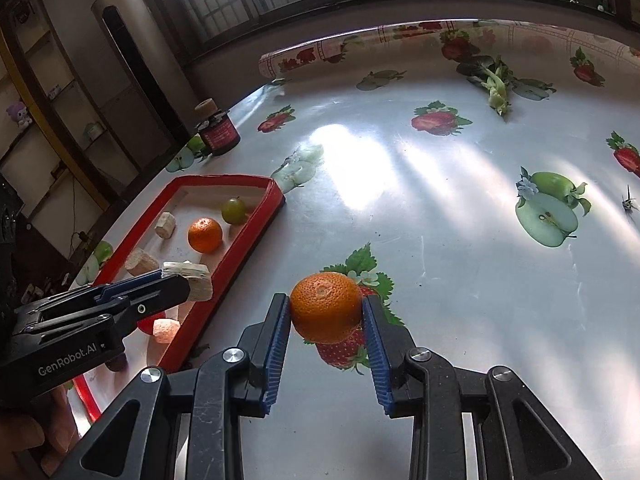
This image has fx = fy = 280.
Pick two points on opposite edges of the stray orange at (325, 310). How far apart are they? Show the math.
Actual span ~ 3.3 cm
Opposite edges: (325, 272), (325, 343)
Span in the image = 343 - 272 = 71 px
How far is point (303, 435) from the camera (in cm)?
13.9
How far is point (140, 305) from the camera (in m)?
0.13
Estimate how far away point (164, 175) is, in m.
0.43
